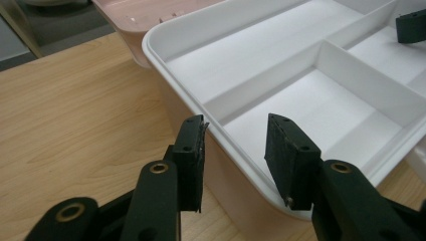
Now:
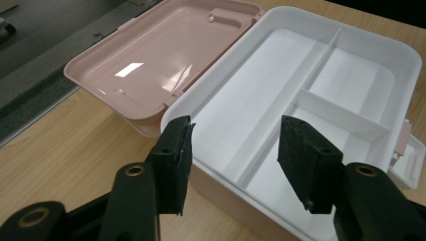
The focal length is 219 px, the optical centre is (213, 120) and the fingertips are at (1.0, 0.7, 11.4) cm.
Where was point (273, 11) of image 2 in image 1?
out of view
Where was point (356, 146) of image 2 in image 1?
[377, 127]
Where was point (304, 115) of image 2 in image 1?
[321, 79]
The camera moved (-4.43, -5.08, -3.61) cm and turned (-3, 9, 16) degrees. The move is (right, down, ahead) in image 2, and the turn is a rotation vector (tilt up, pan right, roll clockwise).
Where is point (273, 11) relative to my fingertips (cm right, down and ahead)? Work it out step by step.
Same point in image 1: out of view, so can't triangulate
Depth ≈ 25.0 cm
Right of the camera ≈ 7.0 cm
Down from the camera ≈ -12.6 cm
From the fingertips = (right, down, depth) - fingertips = (7.0, -12.6, 25.0) - (1.0, 0.7, 11.4) = (6.0, -13.3, 13.6) cm
Is that point where the fingertips would close? no
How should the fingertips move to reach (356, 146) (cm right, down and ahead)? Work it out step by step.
Same point in image 1: (377, 127)
Lens distortion: small
With the camera's turn undone = (377, 127) rotated by (3, -9, -16) degrees = (324, 79)
Shift in y = 79 - 146 = -67 px
Pixels from centre = 79 - 120 = -41 px
Depth = (focal length × move down - pixels from centre × move ahead) / shift = (219 × (-5.08) - (-41) × (-3.61)) / (-67) = (-1112.52 - 148.01) / (-67) = -1260.53 / (-67) = 18.8 cm
Right of the camera = (x - centre x) × depth / focal length = (356 - 213) × 18.8 / 219 = 12.3 cm
Down from the camera = (y - centre y) × depth / focal length = (146 - 120) × 18.8 / 219 = 2.2 cm
From the fingertips = (right, down, depth) - fingertips = (12.3, 2.2, 18.8) - (1.0, 0.7, 11.4) = (11.3, 1.5, 7.4) cm
Is that point where the fingertips would close? no
